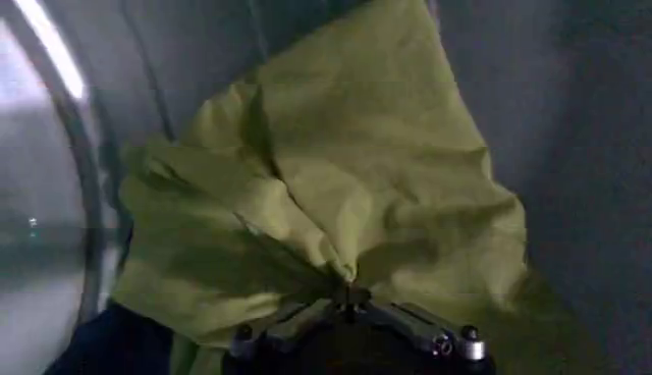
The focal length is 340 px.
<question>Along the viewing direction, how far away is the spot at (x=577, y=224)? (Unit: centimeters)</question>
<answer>It's roughly 22.2 cm from the lens.</answer>
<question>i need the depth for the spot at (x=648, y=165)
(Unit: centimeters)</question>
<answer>Somewhere near 21.0 cm.</answer>
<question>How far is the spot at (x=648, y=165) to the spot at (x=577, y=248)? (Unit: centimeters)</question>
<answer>It comes to 6.6 cm.</answer>
